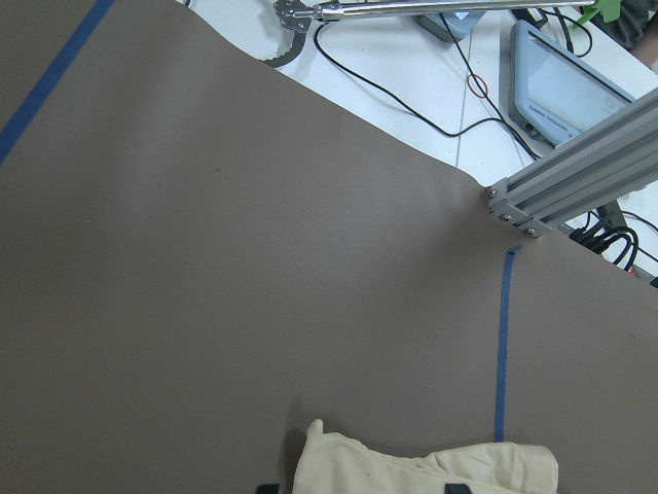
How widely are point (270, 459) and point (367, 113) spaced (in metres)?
0.43

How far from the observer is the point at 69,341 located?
26.5 cm

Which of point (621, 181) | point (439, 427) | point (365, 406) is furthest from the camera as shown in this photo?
point (621, 181)

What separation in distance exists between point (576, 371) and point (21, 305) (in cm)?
45.2

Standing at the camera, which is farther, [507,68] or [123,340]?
[507,68]

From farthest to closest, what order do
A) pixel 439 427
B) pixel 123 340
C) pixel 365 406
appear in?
pixel 439 427 → pixel 365 406 → pixel 123 340

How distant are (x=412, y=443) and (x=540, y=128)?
557 millimetres

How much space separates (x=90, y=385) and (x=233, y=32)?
1.370 feet

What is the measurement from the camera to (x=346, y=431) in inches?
12.75

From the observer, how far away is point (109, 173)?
1.011 feet

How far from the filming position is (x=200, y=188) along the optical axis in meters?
0.34

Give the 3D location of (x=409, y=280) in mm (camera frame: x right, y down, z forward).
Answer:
(66, 25, 394)

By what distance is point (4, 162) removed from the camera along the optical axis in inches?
11.06

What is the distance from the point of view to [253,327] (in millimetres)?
318

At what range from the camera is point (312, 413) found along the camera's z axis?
1.041 feet

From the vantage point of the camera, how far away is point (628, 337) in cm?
50.7

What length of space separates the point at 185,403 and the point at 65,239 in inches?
4.74

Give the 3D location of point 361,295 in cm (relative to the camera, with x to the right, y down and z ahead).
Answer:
(2.4, 3.5, 36.7)

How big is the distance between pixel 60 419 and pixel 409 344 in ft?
0.78

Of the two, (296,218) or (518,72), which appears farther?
(518,72)

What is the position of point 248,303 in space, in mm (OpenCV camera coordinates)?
(-55, 36, 322)

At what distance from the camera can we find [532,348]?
433 mm

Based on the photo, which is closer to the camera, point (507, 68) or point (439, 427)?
point (439, 427)
